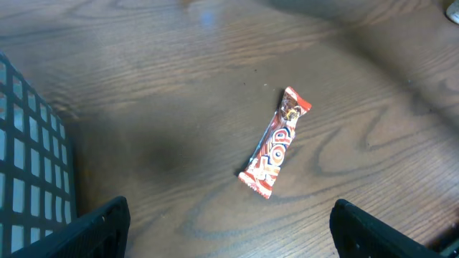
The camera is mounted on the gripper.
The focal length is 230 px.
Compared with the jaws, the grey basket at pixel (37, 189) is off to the left.
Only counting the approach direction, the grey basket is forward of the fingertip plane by 90 millimetres.
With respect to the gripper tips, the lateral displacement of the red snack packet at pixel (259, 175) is 41 millimetres right.
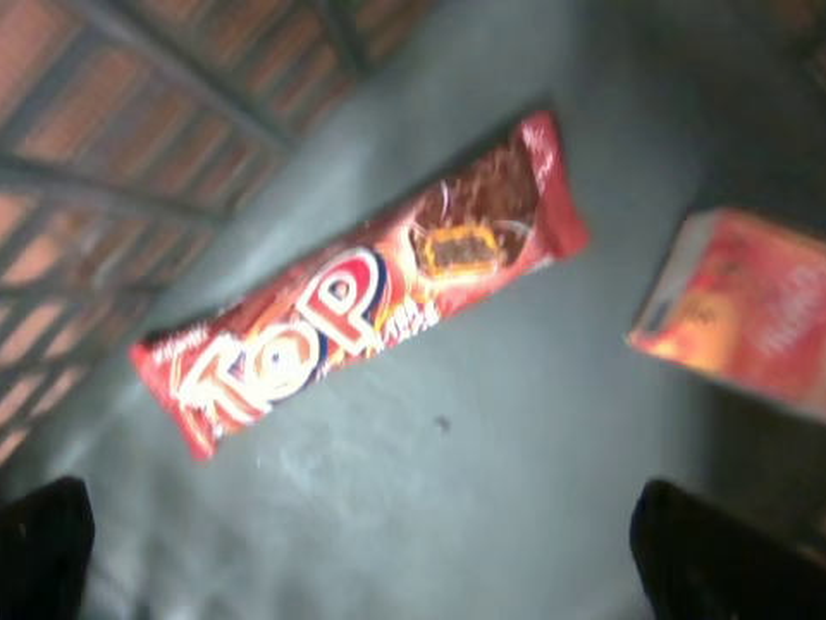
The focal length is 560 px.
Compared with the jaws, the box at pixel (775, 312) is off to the right.
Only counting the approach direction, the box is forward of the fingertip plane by 90 millimetres.
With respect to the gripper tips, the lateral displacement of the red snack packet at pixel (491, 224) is 48 millimetres right.
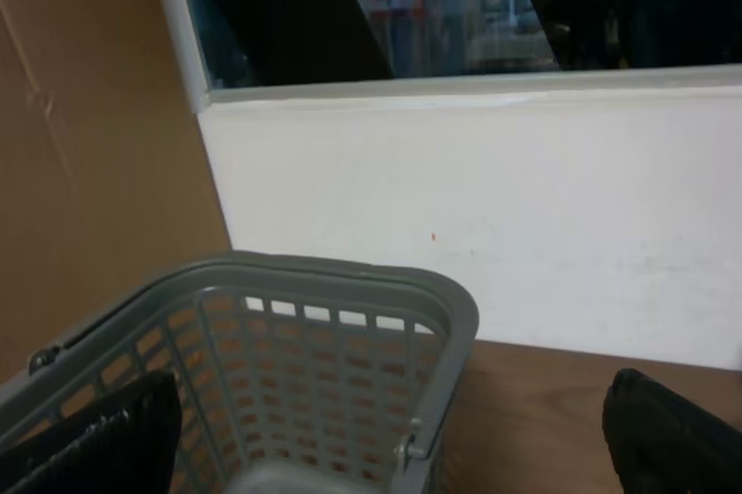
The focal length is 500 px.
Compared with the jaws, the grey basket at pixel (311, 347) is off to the left.
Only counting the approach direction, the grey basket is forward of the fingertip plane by 277 millimetres.
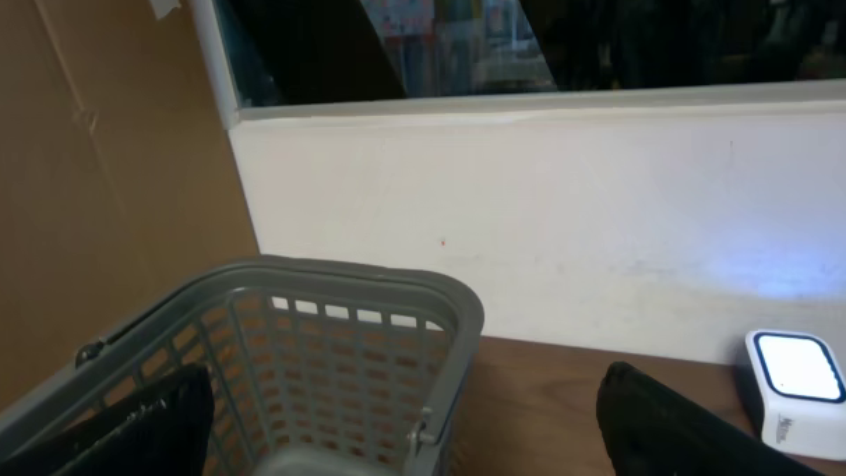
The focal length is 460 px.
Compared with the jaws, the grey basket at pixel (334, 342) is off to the left.
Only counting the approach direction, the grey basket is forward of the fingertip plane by 276 millimetres.
